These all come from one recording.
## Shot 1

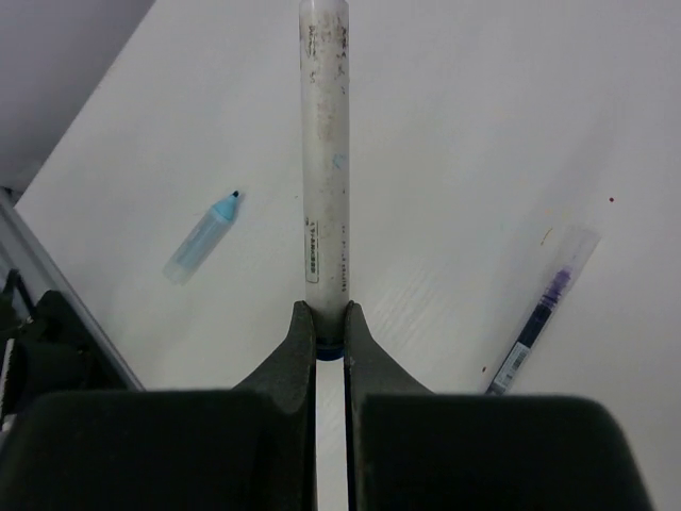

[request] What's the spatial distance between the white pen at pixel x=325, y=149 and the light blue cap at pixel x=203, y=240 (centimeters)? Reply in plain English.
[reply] Measured point to point, the white pen at pixel x=325, y=149 and the light blue cap at pixel x=203, y=240 are 27.9 cm apart.
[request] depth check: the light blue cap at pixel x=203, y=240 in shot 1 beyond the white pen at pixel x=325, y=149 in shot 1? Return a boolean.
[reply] True
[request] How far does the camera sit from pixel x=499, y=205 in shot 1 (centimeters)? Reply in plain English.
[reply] Seen from the camera, pixel x=499, y=205 in shot 1 lies at a depth of 29.2 cm.
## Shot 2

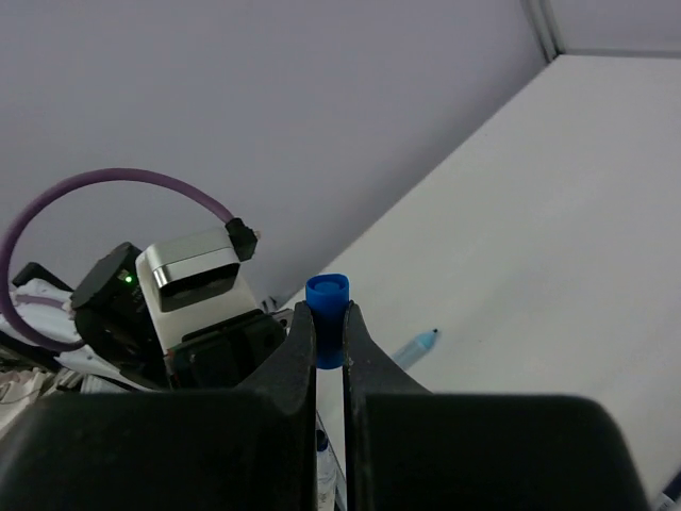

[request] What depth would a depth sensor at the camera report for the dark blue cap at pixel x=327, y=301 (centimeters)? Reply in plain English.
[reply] The camera is separated from the dark blue cap at pixel x=327, y=301 by 13.1 cm.
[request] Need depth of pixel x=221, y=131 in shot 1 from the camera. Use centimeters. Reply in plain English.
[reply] The distance between the lens and pixel x=221, y=131 in shot 1 is 41.0 cm.
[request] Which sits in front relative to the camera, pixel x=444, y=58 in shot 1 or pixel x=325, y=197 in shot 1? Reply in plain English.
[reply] Between pixel x=325, y=197 in shot 1 and pixel x=444, y=58 in shot 1, the nearer to the camera turns out to be pixel x=325, y=197 in shot 1.
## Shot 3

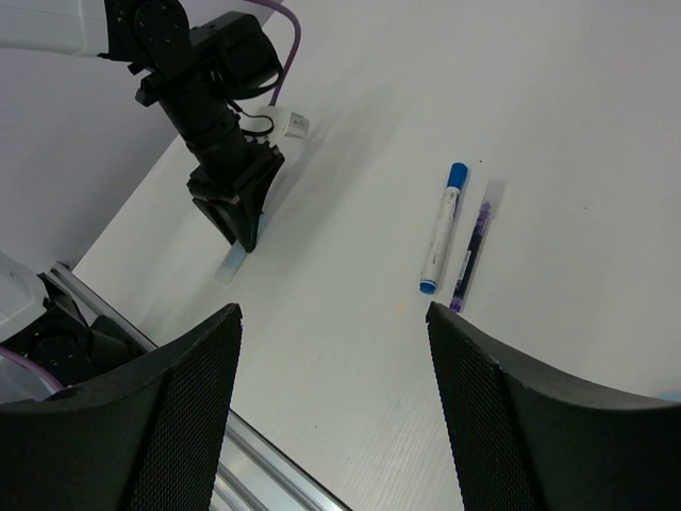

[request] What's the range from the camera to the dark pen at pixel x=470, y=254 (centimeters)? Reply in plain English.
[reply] The dark pen at pixel x=470, y=254 appears at a camera distance of 38.0 cm.
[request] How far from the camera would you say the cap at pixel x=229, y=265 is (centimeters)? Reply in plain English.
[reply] Measured from the camera, the cap at pixel x=229, y=265 is 51.5 cm away.
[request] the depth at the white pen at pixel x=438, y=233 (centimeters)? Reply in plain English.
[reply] The white pen at pixel x=438, y=233 has a depth from the camera of 40.0 cm.
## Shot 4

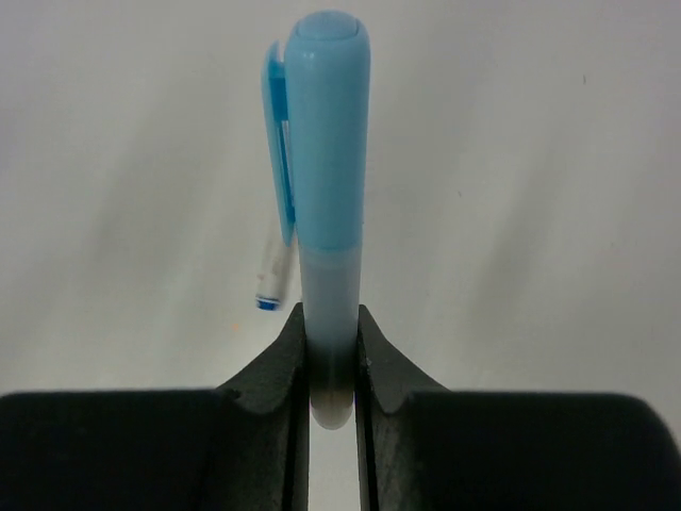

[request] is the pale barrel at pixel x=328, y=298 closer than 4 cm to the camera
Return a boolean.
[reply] False
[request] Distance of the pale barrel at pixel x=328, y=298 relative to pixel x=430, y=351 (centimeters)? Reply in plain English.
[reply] The distance from pixel x=430, y=351 to the pale barrel at pixel x=328, y=298 is 20.5 cm.
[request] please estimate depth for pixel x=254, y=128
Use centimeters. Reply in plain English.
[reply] Pixel x=254, y=128 appears at a camera distance of 33.3 cm.
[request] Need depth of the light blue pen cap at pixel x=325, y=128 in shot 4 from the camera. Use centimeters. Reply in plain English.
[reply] Judging by eye, the light blue pen cap at pixel x=325, y=128 in shot 4 is 7.5 cm from the camera.
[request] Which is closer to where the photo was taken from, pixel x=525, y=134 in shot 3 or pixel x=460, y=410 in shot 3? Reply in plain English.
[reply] Of pixel x=525, y=134 in shot 3 and pixel x=460, y=410 in shot 3, the camera is closer to pixel x=460, y=410 in shot 3.
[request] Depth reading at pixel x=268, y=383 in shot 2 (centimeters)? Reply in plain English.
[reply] Pixel x=268, y=383 in shot 2 has a depth from the camera of 8.1 cm.
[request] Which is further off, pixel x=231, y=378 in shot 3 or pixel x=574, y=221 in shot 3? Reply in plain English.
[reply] Of pixel x=231, y=378 in shot 3 and pixel x=574, y=221 in shot 3, the one farther from the camera is pixel x=574, y=221 in shot 3.
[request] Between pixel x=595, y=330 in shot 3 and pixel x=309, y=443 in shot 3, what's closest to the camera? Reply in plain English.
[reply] Between pixel x=309, y=443 in shot 3 and pixel x=595, y=330 in shot 3, the nearer to the camera turns out to be pixel x=595, y=330 in shot 3.
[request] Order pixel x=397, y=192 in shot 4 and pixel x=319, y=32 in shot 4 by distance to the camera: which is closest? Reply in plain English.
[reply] Of the two, pixel x=397, y=192 in shot 4 and pixel x=319, y=32 in shot 4, the one nearest the camera is pixel x=319, y=32 in shot 4.
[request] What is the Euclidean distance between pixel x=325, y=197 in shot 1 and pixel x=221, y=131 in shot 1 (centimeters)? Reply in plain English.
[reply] A straight line from pixel x=325, y=197 in shot 1 to pixel x=221, y=131 in shot 1 would be 31.9 cm long.
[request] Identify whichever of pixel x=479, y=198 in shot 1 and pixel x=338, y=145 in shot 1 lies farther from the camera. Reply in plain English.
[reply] Looking at pixel x=479, y=198 in shot 1 and pixel x=338, y=145 in shot 1, the one further back is pixel x=479, y=198 in shot 1.
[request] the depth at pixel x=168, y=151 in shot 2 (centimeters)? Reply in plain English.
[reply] The distance from the camera to pixel x=168, y=151 in shot 2 is 65.5 cm.
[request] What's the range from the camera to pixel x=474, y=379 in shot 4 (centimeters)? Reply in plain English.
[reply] Measured from the camera, pixel x=474, y=379 in shot 4 is 27.9 cm away.
